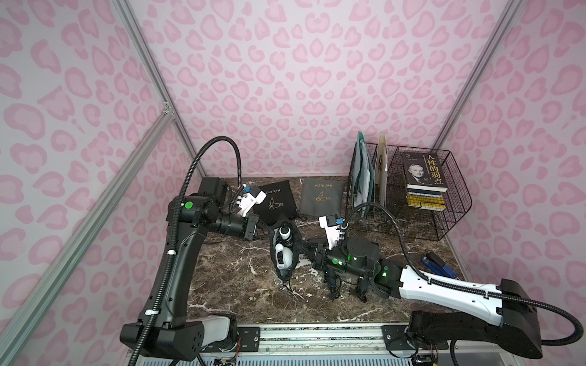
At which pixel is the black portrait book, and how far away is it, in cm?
(425, 171), 93.6 cm
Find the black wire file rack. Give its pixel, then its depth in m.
(416, 190), 0.920 m
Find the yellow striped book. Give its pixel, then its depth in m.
(435, 199), 0.960 m
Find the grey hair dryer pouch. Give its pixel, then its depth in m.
(320, 198), 1.136 m
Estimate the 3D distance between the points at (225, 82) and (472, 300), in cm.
101.8
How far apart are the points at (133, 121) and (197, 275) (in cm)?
60.4
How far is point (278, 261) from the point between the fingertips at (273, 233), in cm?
8.7
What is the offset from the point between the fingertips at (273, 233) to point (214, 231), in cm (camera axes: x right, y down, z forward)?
-12.8, -2.2, -10.1
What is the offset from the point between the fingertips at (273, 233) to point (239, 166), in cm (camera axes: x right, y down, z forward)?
-8.0, -18.3, -5.5
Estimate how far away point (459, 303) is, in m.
0.457
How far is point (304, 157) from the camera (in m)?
1.189
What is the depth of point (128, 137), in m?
0.749
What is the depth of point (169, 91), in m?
0.918
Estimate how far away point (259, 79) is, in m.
0.903
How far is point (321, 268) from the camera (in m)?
0.590
